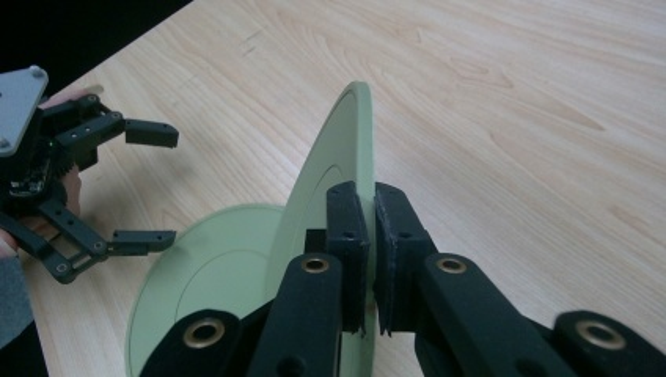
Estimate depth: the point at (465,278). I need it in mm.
67mm
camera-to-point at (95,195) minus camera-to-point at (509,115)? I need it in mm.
60mm
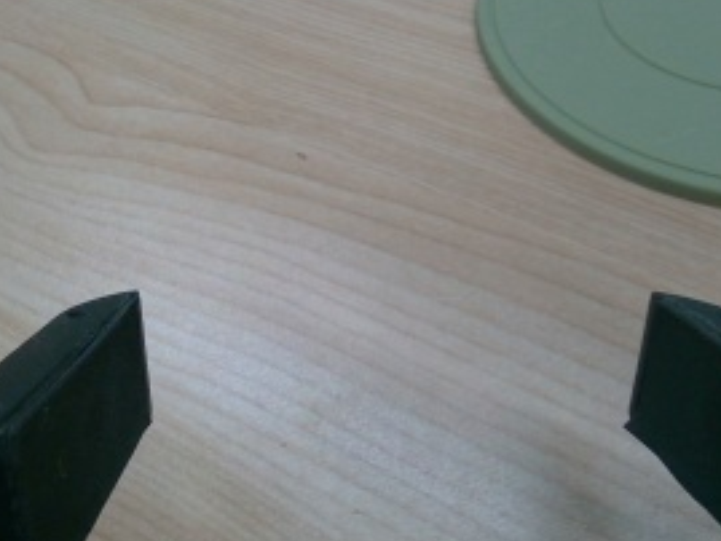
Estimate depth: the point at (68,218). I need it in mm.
168mm
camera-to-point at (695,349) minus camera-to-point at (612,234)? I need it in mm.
-71mm
